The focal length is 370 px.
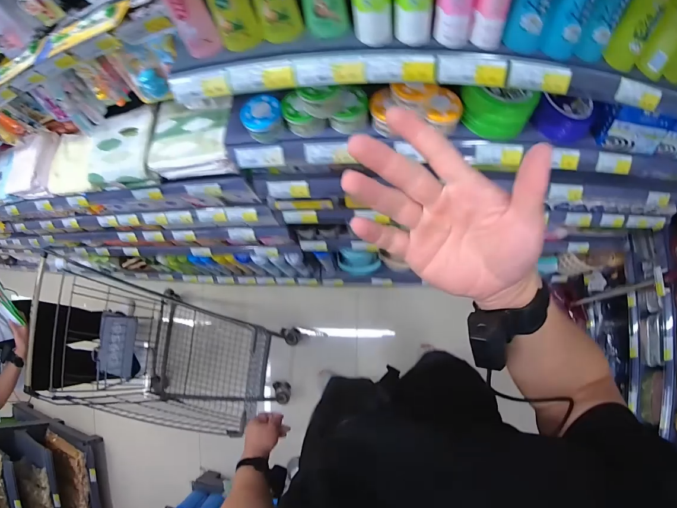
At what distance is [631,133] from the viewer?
0.45 metres

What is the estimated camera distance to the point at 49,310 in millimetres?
928

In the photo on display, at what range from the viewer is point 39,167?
716mm

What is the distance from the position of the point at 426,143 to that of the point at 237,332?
48.03 inches

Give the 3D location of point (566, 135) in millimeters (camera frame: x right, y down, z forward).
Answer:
(396, -203, 518)

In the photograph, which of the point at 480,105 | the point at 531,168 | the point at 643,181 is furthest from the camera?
the point at 643,181

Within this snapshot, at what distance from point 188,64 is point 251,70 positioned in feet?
0.30

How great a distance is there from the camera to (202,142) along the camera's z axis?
0.65 metres

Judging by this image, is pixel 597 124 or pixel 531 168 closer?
pixel 531 168

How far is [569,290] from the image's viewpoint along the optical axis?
1302mm

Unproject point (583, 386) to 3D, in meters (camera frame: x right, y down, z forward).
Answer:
(0.280, 0.155, 0.329)

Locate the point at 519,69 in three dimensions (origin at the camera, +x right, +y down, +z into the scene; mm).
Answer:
(214, -219, 354)

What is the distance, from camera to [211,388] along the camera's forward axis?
51.24 inches

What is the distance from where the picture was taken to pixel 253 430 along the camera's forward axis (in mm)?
688

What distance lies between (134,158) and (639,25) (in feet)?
2.93

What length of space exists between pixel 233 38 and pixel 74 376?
1731mm

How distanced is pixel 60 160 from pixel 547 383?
111.9cm

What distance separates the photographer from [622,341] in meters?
1.21

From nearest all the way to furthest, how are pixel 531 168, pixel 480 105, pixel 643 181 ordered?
pixel 531 168 → pixel 480 105 → pixel 643 181

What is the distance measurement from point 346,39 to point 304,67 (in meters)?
0.06

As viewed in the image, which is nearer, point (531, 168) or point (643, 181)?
point (531, 168)

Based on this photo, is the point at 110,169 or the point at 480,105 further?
the point at 110,169

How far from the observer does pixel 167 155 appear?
0.68 meters
